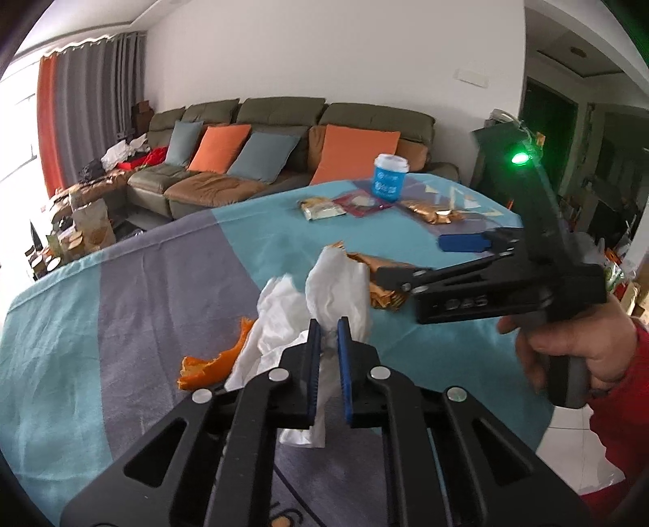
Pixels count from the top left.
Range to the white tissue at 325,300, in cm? 12.7
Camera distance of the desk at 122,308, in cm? 17.6
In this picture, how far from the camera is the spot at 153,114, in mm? 2257
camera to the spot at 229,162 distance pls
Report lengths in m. 1.549
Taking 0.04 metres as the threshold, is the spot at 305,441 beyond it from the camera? yes
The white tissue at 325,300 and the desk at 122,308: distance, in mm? 204
